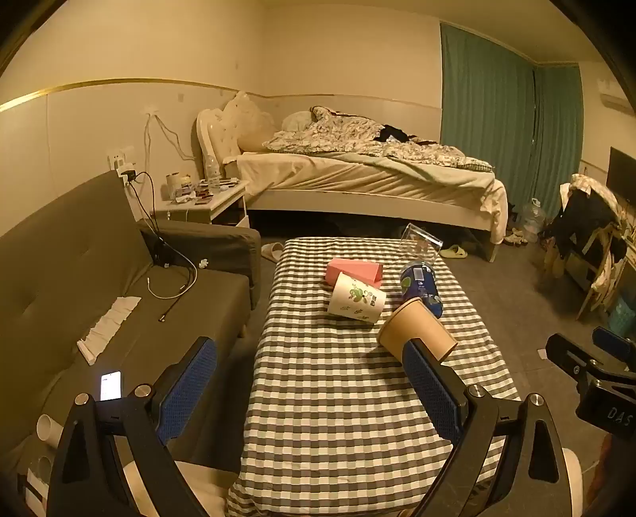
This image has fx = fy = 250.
d(the phone @ [111, 381], the white paper cup @ [354, 298]) (millimeters): 643
width of the white paper cup @ [354, 298] in scene (millimeters): 58
more distant: the phone or the white paper cup @ [354, 298]: phone
camera range to the brown paper cup @ [412, 320] (millimeters): 291
